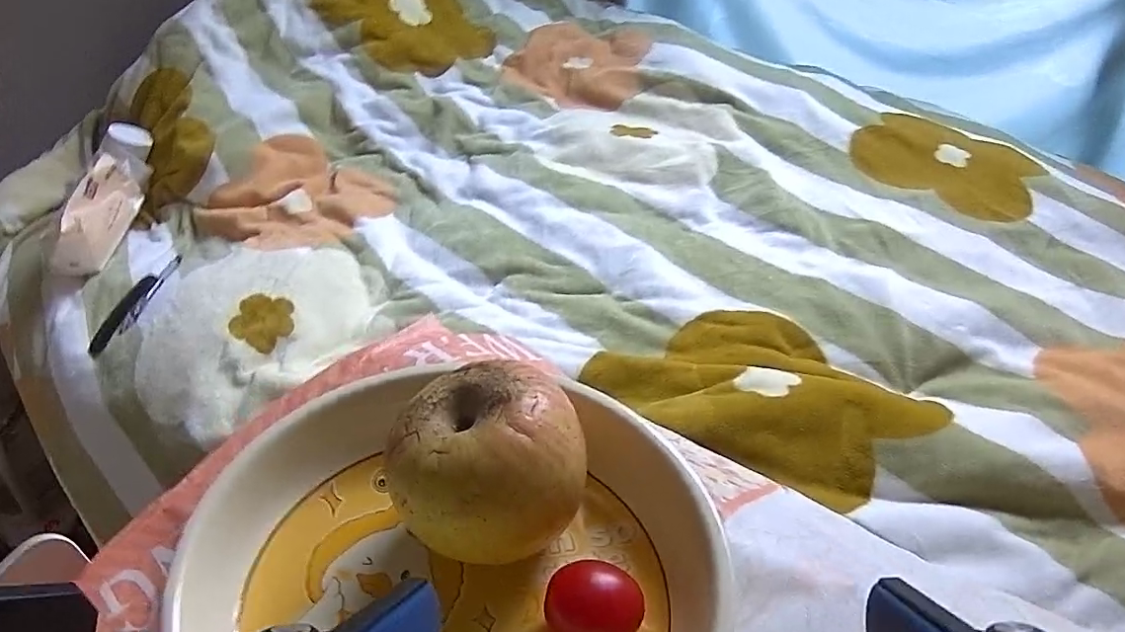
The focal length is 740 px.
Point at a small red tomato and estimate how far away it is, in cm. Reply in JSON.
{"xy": [591, 597], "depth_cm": 23.7}
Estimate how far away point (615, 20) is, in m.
1.172
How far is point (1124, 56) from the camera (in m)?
1.028
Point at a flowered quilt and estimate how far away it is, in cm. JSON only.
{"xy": [947, 330], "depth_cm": 68.1}
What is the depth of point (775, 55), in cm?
136.8
